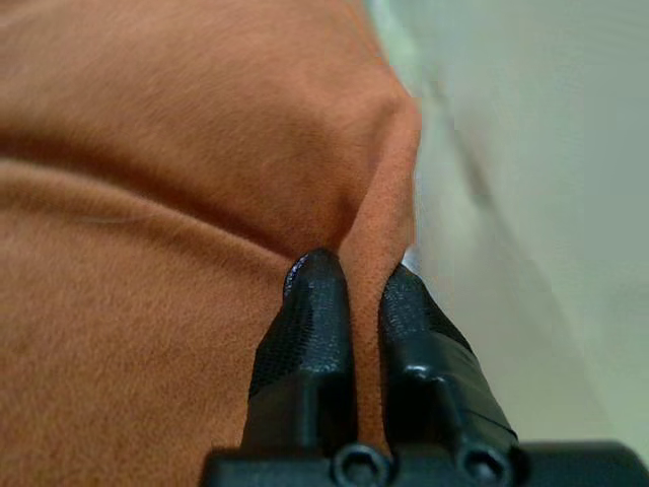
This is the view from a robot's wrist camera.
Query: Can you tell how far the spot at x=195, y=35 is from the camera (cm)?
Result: 9.7 cm.
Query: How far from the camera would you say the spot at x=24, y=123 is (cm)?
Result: 8.8 cm.
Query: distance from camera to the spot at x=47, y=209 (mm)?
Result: 85 mm.
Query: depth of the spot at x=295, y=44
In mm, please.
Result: 105 mm.
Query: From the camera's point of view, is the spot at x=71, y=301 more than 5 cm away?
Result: Yes.
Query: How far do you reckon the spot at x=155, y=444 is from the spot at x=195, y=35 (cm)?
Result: 8.9 cm.
